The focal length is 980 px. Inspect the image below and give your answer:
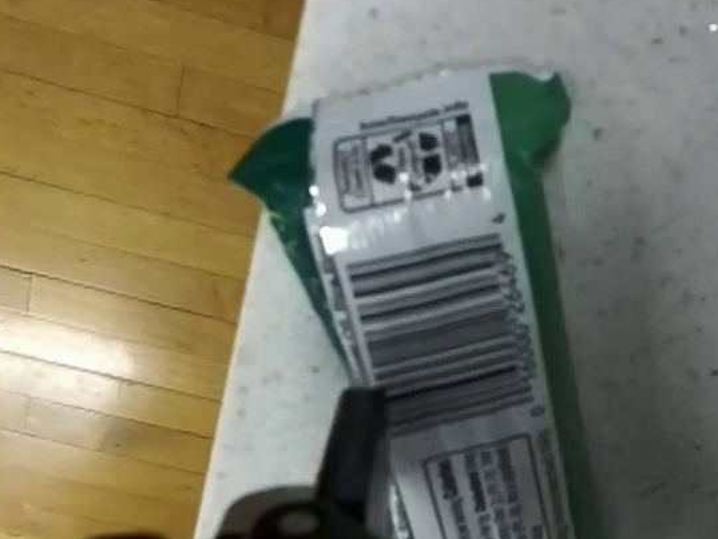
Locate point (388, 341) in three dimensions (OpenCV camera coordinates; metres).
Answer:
(0.005, 0.012, 0.158)

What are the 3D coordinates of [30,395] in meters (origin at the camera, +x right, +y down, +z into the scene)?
(-0.405, 0.158, 1.263)

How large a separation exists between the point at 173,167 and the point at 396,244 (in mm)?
986

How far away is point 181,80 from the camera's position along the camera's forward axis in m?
1.067

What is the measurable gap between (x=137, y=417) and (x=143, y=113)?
40.0 cm

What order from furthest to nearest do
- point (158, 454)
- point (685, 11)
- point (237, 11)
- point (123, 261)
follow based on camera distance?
1. point (158, 454)
2. point (123, 261)
3. point (237, 11)
4. point (685, 11)

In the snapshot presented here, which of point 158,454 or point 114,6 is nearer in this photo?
point 114,6

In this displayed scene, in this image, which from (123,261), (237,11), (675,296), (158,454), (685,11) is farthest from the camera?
(158,454)

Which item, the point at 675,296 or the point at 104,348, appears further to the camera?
the point at 104,348

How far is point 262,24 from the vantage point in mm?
1033

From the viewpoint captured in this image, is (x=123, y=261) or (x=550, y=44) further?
(x=123, y=261)

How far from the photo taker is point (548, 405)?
0.164 meters

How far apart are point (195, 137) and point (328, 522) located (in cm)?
100.9

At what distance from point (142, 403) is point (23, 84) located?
0.407 metres

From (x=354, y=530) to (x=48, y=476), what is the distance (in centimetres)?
129.3

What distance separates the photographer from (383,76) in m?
0.165

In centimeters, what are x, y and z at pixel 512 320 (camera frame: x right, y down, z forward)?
(2.5, 0.8, 15.7)

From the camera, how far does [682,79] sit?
159 mm

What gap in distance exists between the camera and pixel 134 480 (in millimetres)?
1310

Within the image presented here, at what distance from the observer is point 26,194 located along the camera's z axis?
1.141m

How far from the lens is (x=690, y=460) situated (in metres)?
0.193

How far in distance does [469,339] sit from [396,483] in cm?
3.1

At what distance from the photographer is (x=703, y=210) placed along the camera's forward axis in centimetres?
16.9
